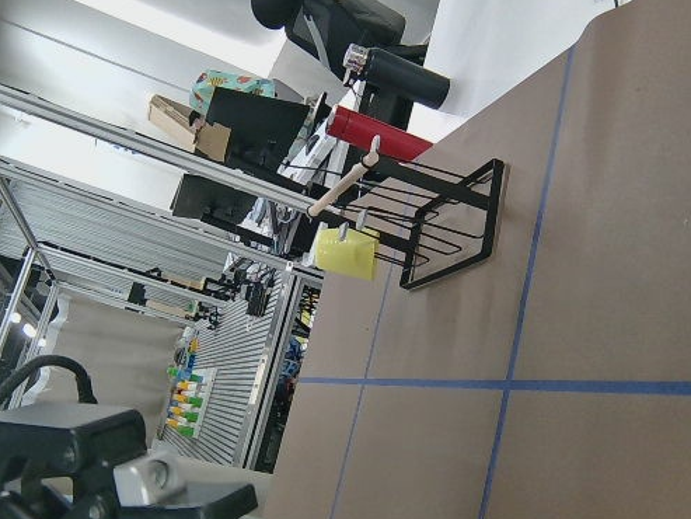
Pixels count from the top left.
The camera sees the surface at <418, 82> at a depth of 1394 millimeters.
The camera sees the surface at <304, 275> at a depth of 2012 millimeters.
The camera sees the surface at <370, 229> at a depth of 950 millimeters.
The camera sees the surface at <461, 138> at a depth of 985 millimeters.
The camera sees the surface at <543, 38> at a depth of 1073 millimeters.
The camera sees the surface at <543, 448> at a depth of 584 millimeters.
